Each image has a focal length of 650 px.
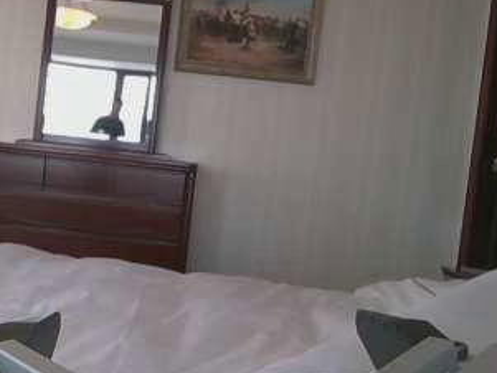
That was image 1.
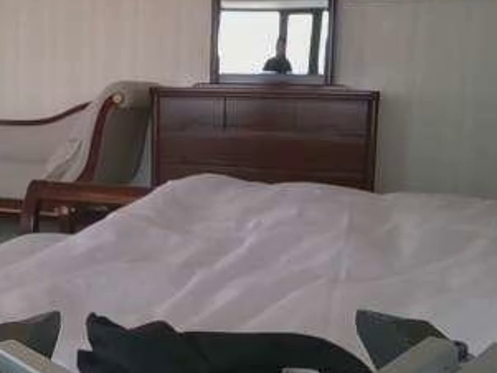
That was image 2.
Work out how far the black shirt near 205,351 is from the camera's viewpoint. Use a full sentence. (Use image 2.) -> The picture puts the black shirt near 205,351 at a depth of 1.7 feet.
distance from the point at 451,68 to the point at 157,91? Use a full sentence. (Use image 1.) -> Measured in 3D, the distance from the point at 451,68 to the point at 157,91 is 5.3 feet.
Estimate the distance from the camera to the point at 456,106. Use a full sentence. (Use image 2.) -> The z-distance from the camera to the point at 456,106 is 11.6 feet.
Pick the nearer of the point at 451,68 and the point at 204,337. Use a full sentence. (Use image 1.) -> Depth-wise, of the point at 451,68 and the point at 204,337, the nearer is the point at 204,337.
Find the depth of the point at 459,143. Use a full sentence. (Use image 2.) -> The distance from the camera to the point at 459,143 comes out to 11.7 feet.
